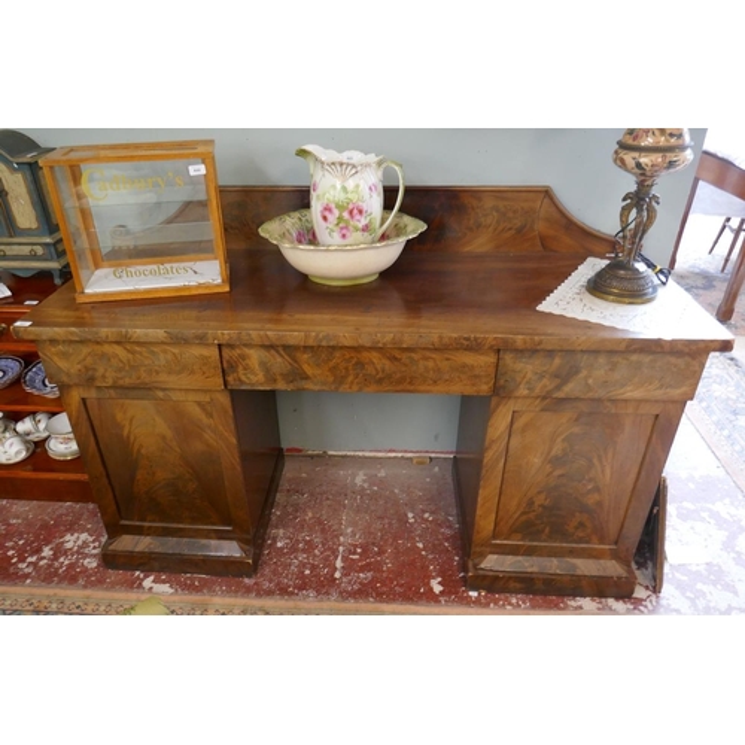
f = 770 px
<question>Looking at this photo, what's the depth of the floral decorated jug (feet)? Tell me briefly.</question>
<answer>Its depth is about 6.2 ft.</answer>
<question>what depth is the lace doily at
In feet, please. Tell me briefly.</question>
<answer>That's 6.0 ft.</answer>
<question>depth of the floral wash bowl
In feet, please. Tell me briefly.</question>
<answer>6.2 ft.</answer>
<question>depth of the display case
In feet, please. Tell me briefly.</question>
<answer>6.4 ft from the camera.</answer>
